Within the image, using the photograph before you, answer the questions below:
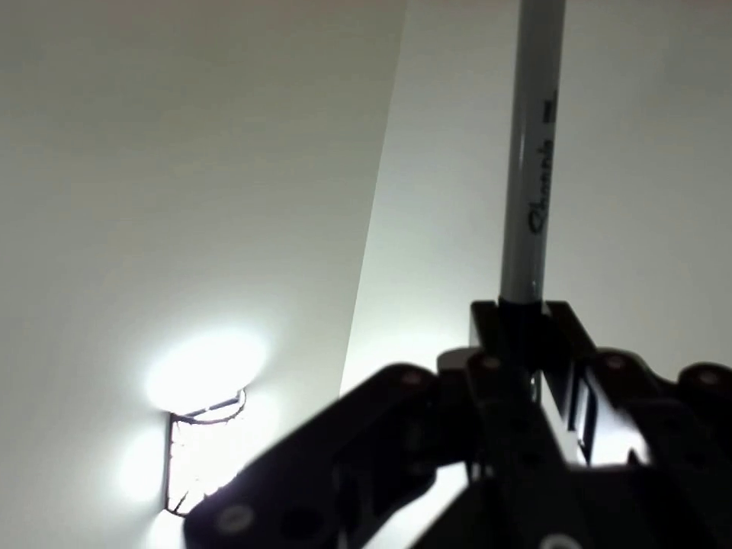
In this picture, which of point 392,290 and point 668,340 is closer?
point 668,340

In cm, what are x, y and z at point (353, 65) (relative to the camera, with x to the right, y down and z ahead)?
(-3.0, -54.3, 146.2)

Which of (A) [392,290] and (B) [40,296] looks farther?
(A) [392,290]

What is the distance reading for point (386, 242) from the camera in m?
1.673

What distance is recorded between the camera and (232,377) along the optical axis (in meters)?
1.663

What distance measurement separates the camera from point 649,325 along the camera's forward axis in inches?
44.58

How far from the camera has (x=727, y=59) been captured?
0.974 metres

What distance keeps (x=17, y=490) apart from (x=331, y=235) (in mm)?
981

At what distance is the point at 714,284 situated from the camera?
103.4 centimetres

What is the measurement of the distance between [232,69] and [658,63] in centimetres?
90.6

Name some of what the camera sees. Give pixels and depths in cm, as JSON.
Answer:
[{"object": "marker", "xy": [531, 159], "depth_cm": 14.2}]

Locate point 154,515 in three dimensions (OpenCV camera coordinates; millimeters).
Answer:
(-606, 698, 1678)

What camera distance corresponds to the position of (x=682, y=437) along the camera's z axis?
0.089 m

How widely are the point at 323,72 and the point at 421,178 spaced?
0.371 metres

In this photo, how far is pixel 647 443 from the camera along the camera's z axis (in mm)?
88

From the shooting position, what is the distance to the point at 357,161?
1.595 metres

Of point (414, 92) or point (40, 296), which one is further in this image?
point (414, 92)

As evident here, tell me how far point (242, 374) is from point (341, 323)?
349 millimetres
